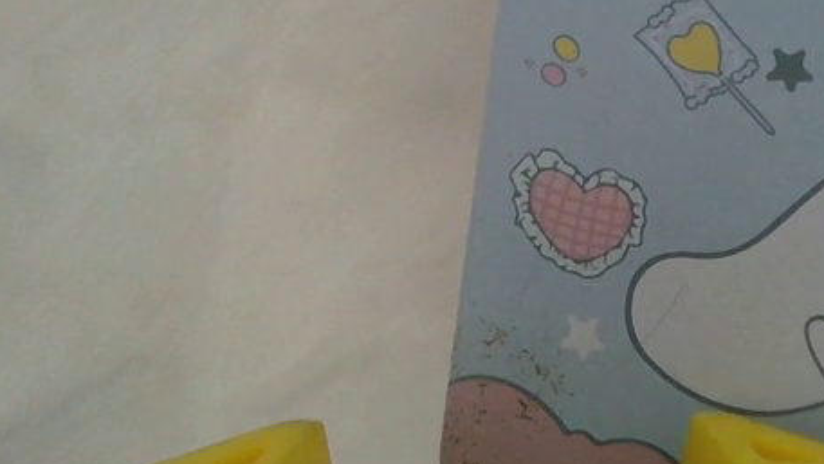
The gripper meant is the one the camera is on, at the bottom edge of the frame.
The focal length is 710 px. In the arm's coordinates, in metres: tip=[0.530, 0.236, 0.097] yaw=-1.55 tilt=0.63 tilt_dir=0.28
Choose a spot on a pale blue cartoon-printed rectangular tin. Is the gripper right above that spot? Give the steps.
Pale blue cartoon-printed rectangular tin: at (779, 167)
Spot straight below the gripper: (509, 449)
Error right in the picture ≈ 0.037 m
Error up in the picture ≈ 0.037 m
Picture right, in the arm's axes = (cos(yaw), sin(yaw)) = (cos(-1.55), sin(-1.55)) = (0.021, -1.000)
Picture up, in the arm's axes = (-sin(yaw), cos(yaw)) = (1.000, 0.021)
Move = error right × picture right + error up × picture up = 0.037 × (0.021, -1.000) + 0.037 × (1.000, 0.021) = (0.038, -0.036) m
Target = tip + move = (0.530, 0.236) + (0.038, -0.036) = (0.568, 0.200) m
Length of the move = √(0.038² + (-0.036)²) = 0.052 m
Lined up (within 0.02 m)? 0.052 ≥ 0.02, so no
